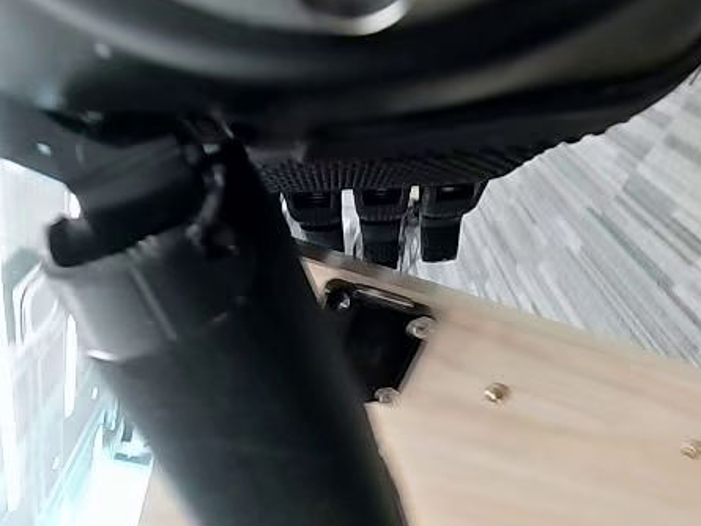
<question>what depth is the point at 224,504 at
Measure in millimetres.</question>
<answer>Approximately 64 mm.</answer>
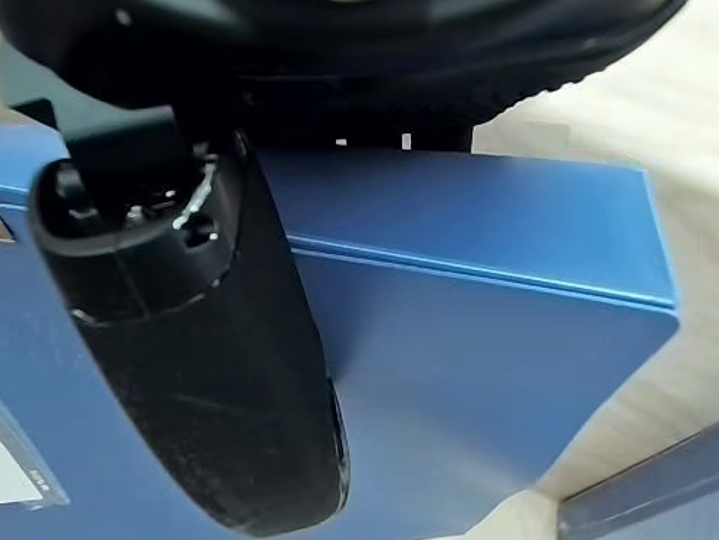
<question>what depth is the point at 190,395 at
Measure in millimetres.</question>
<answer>Approximately 55 mm.</answer>
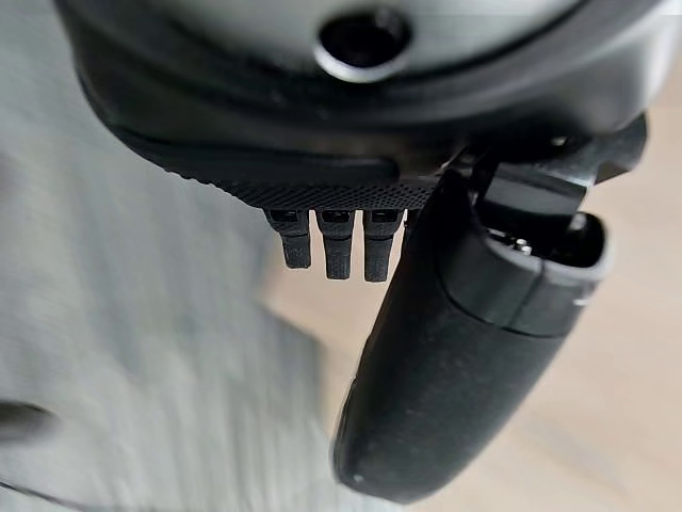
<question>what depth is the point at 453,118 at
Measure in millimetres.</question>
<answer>Approximately 50 mm.</answer>
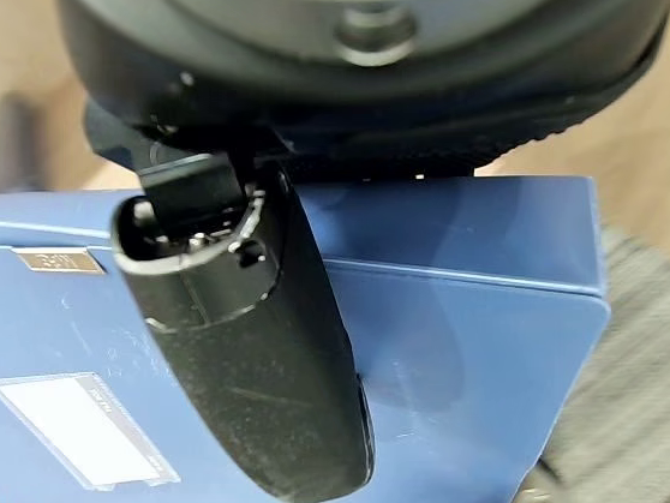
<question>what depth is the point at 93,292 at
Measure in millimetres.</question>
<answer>Approximately 115 mm.</answer>
